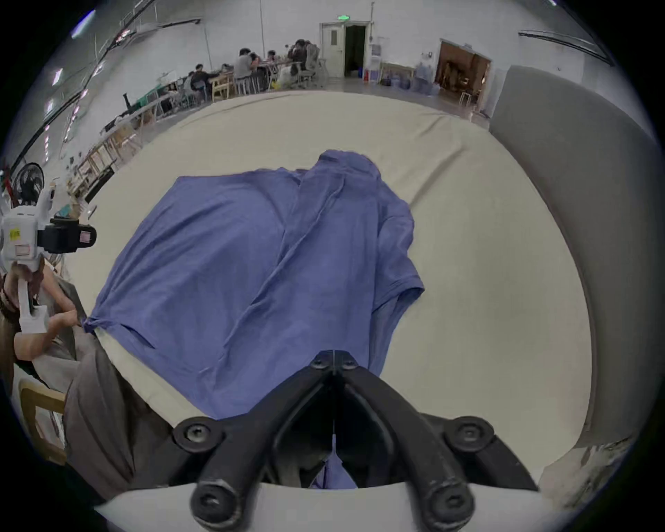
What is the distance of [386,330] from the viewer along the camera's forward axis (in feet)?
0.664

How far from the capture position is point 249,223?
27.5 centimetres

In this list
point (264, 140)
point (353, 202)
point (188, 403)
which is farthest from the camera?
point (264, 140)

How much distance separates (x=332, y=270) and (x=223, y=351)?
15.7 cm

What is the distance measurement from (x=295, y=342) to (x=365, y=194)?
0.233m

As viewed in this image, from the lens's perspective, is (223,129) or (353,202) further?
(223,129)

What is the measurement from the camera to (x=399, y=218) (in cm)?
27.8

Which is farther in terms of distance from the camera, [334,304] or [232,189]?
[232,189]

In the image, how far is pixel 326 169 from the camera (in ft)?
0.980

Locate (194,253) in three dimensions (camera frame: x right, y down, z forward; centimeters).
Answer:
(-20.9, -1.9, 25.0)

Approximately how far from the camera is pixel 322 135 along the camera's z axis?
1.492 ft

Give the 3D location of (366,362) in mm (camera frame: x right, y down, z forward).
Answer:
(35, 99, 184)

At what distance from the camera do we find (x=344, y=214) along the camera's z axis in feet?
0.892

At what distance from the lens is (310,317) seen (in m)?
0.205

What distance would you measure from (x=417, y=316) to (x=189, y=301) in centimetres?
28.9

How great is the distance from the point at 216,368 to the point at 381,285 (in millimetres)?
212

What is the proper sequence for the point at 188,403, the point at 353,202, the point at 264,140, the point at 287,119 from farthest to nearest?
the point at 287,119
the point at 264,140
the point at 353,202
the point at 188,403

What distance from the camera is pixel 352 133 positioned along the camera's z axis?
18.38 inches

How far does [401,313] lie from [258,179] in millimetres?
322

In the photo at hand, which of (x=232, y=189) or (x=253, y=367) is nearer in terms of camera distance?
(x=253, y=367)

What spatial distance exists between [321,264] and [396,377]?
152 millimetres

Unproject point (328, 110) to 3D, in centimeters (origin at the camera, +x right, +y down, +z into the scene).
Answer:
(-1.3, -59.9, 60.3)

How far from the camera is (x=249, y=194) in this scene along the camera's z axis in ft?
1.013
